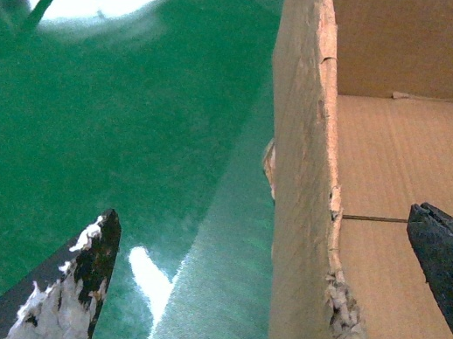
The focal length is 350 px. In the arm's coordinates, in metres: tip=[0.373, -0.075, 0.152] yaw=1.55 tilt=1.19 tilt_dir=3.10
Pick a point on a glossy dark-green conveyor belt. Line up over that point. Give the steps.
Glossy dark-green conveyor belt: at (124, 114)
Where the gripper would land: (241, 335)
Offset right in the picture ~ -0.121 m
Offset up in the picture ~ 0.212 m
Picture right, in the arm's axes = (cos(yaw), sin(yaw)) = (cos(1.55), sin(1.55)) = (0.021, 1.000)
Picture up, in the arm's axes = (-sin(yaw), cos(yaw)) = (-1.000, 0.021)
Move = offset right * picture right + offset up * picture up = -0.121 * (0.021, 1.000) + 0.212 * (-1.000, 0.021) = (-0.215, -0.117) m
Target = tip + move = (0.373, -0.075) + (-0.215, -0.117) = (0.158, -0.192) m
Length of the move = sqrt((-0.215)**2 + (-0.117)**2) = 0.245 m
Lined up to begin with (within 0.02 m)? 0.245 >= 0.02, so no
